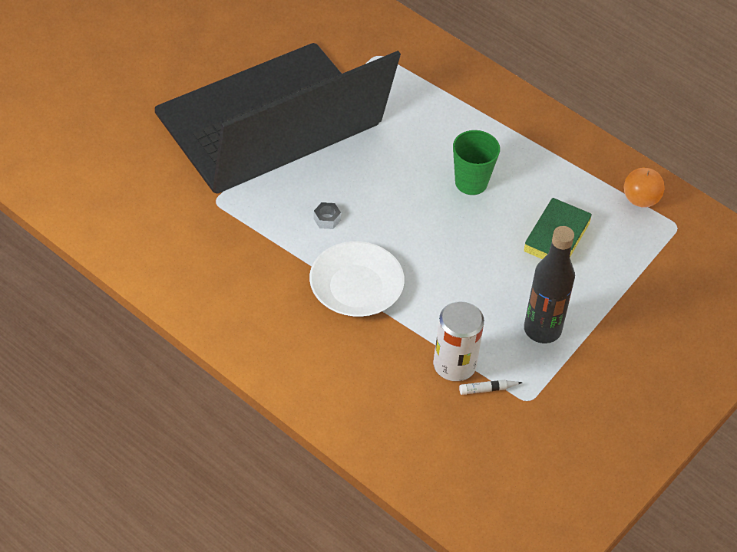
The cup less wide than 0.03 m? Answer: No.
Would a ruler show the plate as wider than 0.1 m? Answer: Yes.
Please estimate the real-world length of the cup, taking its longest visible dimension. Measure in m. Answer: 0.10 m.
